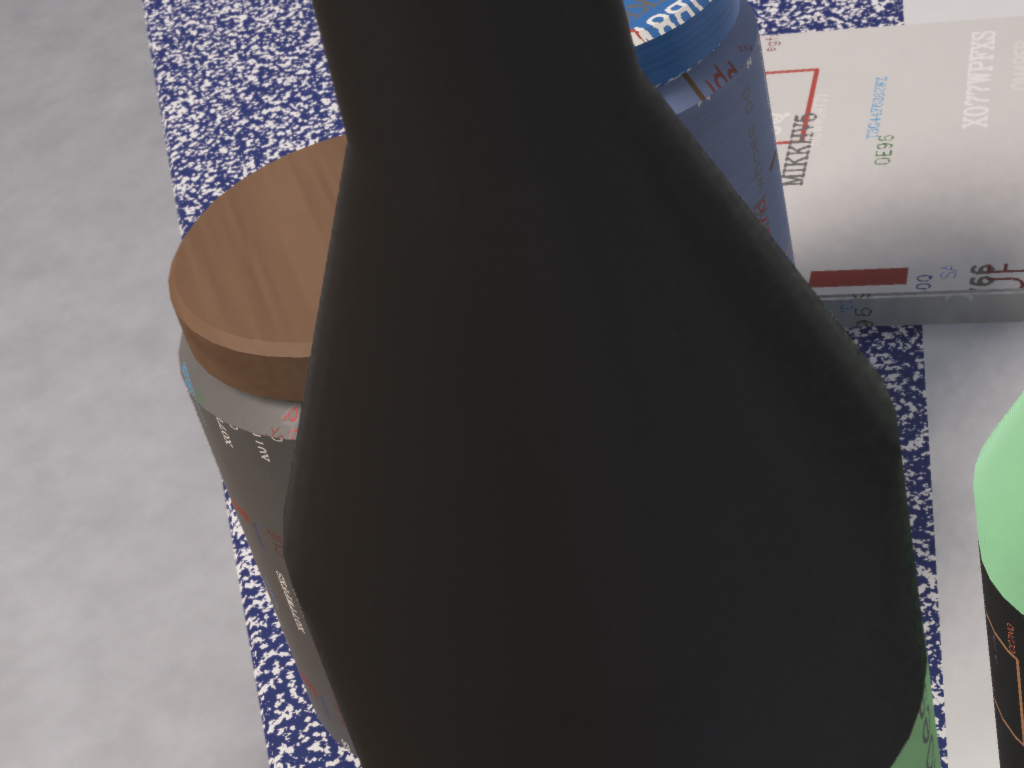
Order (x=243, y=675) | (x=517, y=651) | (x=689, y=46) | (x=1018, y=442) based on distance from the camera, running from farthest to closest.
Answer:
(x=243, y=675)
(x=689, y=46)
(x=1018, y=442)
(x=517, y=651)

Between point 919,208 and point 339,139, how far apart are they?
206mm

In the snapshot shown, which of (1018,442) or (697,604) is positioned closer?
(697,604)

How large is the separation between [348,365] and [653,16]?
0.780 feet

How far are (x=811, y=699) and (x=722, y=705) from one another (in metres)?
0.013

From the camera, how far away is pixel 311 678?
1.494 feet

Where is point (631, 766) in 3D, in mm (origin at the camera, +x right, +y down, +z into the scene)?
(13, 42, 221)

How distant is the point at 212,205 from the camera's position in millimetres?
432

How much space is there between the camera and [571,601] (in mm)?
211

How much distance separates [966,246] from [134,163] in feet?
5.286

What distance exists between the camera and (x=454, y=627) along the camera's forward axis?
216 millimetres

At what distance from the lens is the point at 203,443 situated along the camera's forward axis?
166.7 cm

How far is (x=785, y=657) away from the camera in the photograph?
0.219 m

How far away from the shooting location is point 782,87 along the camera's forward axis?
2.122 feet

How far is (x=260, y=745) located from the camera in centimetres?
138.0

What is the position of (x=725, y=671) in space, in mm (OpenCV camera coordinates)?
(23, 31, 216)

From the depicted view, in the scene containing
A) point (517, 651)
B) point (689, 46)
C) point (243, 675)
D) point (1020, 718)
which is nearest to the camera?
point (517, 651)

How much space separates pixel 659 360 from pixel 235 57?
0.590m

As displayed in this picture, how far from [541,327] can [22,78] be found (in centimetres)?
218.5

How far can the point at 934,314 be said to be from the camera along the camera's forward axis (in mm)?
550

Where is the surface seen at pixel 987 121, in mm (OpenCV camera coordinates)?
(144, -79, 606)

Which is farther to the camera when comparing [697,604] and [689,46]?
[689,46]
